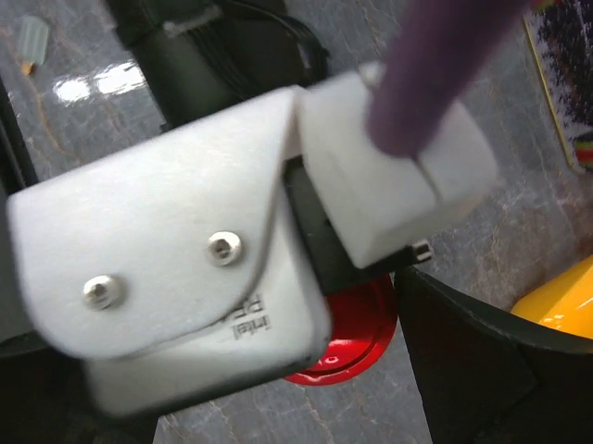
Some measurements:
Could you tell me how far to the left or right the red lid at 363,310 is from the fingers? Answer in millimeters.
Maybe 29 millimeters to the right.
